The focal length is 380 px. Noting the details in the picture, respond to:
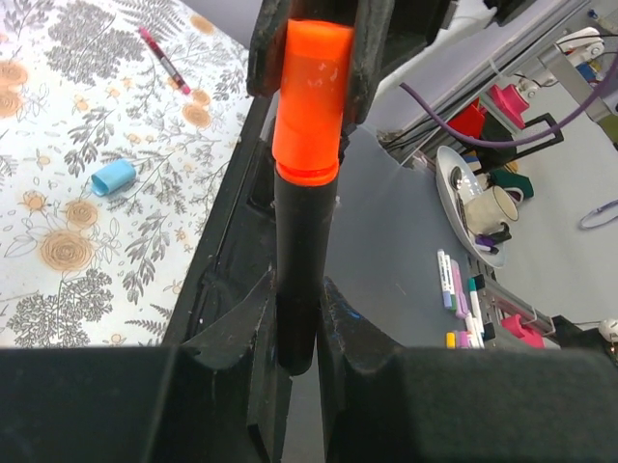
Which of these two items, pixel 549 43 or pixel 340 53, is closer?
pixel 340 53

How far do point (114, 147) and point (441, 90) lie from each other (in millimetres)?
605

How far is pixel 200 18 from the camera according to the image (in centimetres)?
62.8

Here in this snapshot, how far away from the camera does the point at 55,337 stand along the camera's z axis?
0.299 m

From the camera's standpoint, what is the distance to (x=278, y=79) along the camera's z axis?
0.272 ft

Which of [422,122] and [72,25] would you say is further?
[422,122]

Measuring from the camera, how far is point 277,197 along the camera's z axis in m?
0.096

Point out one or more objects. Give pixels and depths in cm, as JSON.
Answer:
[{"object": "magenta pen", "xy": [164, 61], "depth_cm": 52.1}, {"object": "black marker", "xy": [297, 241], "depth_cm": 10.0}]

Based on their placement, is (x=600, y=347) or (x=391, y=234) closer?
(x=391, y=234)

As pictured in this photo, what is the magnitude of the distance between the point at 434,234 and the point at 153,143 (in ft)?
1.792

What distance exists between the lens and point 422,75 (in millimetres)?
726

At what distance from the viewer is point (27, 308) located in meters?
0.298

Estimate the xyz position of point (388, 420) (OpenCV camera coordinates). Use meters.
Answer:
(0.009, 0.019, 0.038)

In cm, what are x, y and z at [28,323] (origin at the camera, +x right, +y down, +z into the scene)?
(-21.4, 6.9, 29.3)

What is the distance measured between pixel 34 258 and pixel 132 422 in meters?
0.356

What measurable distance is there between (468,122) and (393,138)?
0.272 m

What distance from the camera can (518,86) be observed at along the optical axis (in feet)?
4.373

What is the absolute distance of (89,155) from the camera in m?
0.391
